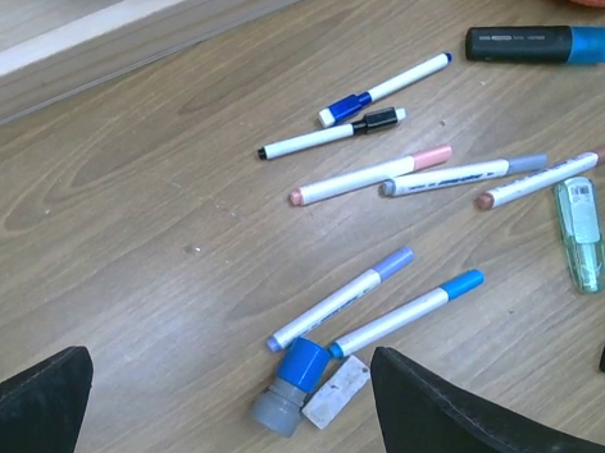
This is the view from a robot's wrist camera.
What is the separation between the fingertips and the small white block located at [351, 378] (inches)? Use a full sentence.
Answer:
Measured at the fingertips, my distance to the small white block located at [351, 378] is 8.6 in.
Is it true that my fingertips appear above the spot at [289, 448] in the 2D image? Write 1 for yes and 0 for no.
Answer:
1.
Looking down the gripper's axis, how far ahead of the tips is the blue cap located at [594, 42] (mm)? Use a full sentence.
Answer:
In the gripper's forward direction, the gap from the tips to the blue cap located at [594, 42] measures 298 mm.
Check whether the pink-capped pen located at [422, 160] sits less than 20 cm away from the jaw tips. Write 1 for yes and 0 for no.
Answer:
0
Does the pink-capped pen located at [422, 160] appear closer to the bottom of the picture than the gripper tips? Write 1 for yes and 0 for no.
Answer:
0.
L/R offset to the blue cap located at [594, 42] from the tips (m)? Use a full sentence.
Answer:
Lining my fingers up with the blue cap located at [594, 42] takes a sideways move of 0.261 m to the right.
